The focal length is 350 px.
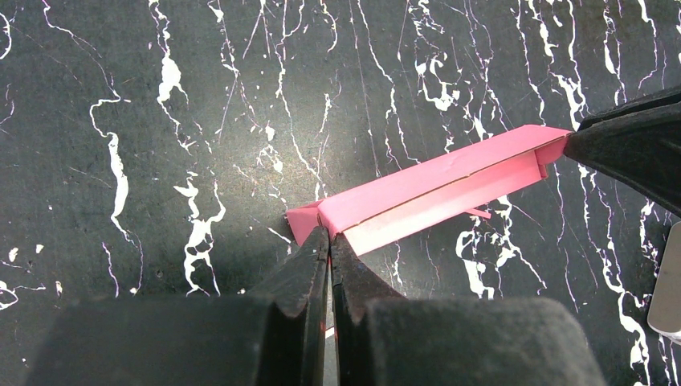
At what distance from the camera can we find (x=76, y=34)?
0.198m

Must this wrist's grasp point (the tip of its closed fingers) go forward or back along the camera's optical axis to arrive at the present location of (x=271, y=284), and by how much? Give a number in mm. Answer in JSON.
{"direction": "back", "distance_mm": 60}

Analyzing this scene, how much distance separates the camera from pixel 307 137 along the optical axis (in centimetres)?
23.2

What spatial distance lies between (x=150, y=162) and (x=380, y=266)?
160 millimetres

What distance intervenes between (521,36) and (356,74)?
0.506ft

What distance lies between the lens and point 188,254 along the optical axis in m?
0.207

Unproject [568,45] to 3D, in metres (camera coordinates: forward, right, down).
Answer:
(0.300, 0.205, -0.132)

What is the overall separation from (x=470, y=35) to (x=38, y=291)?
334 mm

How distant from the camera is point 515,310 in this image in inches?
1.29

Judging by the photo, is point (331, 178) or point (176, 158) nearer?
point (176, 158)

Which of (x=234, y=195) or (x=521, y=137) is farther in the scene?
(x=234, y=195)

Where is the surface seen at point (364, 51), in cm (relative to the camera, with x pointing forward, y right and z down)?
(24.7, 2.1, -10.3)

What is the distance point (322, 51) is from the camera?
23.8 cm

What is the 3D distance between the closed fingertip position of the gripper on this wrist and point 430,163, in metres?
0.060

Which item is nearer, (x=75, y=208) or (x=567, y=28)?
(x=75, y=208)

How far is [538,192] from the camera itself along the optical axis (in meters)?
0.281

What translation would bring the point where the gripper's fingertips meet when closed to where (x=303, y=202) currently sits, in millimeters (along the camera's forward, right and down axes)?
(79, -17, -14)

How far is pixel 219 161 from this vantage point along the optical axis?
215 millimetres

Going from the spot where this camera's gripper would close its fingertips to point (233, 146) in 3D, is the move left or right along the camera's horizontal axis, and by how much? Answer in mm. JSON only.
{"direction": "left", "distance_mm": 61}

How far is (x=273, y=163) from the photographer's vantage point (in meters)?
0.224

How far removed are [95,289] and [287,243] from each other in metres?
0.110

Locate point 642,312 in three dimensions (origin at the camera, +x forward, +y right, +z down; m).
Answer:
(0.304, 0.273, 0.103)

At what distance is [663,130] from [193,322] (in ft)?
0.572

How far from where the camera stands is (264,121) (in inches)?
8.84

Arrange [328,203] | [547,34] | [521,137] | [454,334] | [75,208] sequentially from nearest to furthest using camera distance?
[454,334] → [328,203] → [521,137] → [75,208] → [547,34]

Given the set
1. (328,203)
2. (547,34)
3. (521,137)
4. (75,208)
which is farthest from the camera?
(547,34)

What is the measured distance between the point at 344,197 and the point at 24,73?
193 mm
